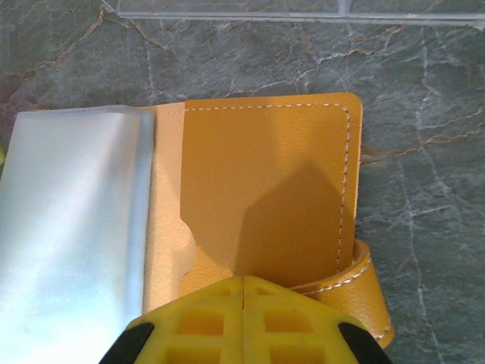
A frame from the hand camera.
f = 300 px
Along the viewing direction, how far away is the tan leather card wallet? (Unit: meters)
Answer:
approx. 0.092 m
